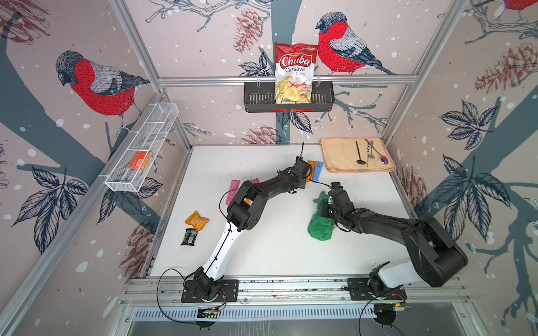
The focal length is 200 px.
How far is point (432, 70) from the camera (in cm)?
88.8
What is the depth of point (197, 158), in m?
1.183
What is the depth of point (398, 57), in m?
0.898
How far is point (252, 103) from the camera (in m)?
0.947
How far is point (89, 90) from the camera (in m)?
0.632
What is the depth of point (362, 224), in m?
0.634
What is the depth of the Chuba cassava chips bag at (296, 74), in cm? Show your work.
Real size: about 24.9 cm
Edge pixels: (296, 44), (296, 104)
Size in pixels = 104 - 44 = 60 px
Depth = focal length * real size / size in pixels = 200 * 24.9 / 60 = 83.0 cm
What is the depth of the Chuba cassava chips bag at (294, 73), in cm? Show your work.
Real size: about 16.9 cm
Edge pixels: (274, 73), (314, 73)
Size in pixels = 314 - 274 = 40 px
Depth = focal length * real size / size in pixels = 200 * 16.9 / 40 = 84.5 cm
